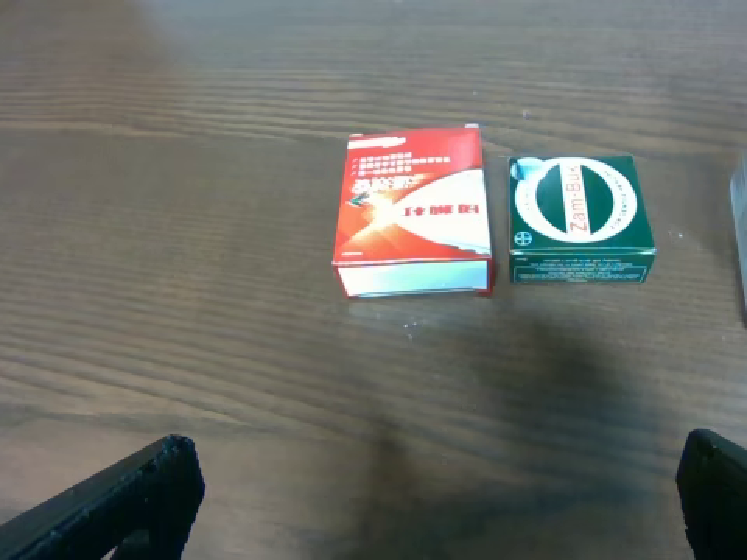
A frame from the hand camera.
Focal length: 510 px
Question: To drag the green box at (581,232) toward the centre of the photo, which way should it be pulled, left or right?
Answer: left

Question: Suppose the photo fades out column by column, beginning on the right. Is the green box at (581,232) gone before the middle of the picture?
Answer: yes

